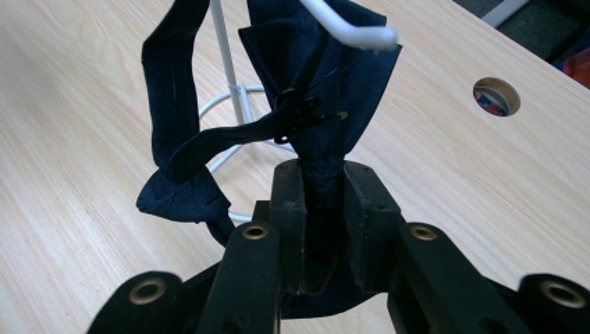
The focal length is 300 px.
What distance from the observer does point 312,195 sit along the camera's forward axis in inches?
3.74

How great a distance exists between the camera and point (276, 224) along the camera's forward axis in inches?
2.95

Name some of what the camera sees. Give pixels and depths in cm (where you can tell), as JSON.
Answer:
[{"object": "table", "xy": [497, 96], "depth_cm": 32.4}, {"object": "dark blue bow tie", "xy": [306, 98]}]

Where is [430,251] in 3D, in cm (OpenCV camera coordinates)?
(2.9, 1.8, 6.4)

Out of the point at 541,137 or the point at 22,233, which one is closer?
the point at 22,233

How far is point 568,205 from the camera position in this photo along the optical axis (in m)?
0.272

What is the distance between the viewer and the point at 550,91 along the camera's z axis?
32.0 centimetres

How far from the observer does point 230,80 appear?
19.9cm

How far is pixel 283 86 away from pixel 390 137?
0.224 m

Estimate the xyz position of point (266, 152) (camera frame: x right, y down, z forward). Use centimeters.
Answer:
(-2.6, -1.3, 28.1)

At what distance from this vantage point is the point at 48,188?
260mm

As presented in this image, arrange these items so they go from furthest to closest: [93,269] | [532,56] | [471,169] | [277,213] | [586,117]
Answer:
[532,56] → [586,117] → [471,169] → [93,269] → [277,213]

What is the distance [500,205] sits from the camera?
270 mm

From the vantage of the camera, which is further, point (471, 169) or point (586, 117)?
point (586, 117)

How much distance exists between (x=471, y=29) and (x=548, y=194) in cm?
20.1

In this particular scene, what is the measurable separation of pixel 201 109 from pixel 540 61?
1.225 ft

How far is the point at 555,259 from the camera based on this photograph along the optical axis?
25.3 centimetres

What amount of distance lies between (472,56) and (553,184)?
15.6cm
